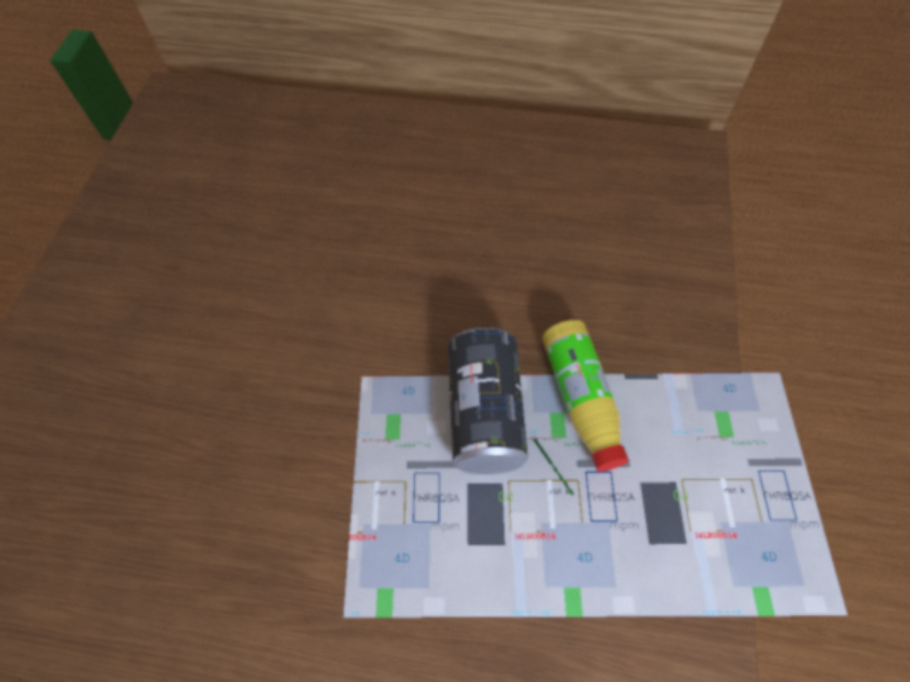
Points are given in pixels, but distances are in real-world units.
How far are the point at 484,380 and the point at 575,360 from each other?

9.4 cm

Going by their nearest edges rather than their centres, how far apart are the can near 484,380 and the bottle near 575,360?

3.0 cm

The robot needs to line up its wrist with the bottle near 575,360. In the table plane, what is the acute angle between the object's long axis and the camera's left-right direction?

77 deg

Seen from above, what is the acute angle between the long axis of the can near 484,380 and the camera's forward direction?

1 deg

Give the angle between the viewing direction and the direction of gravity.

28 deg

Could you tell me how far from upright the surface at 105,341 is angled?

90 deg

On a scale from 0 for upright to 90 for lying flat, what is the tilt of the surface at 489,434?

89 deg

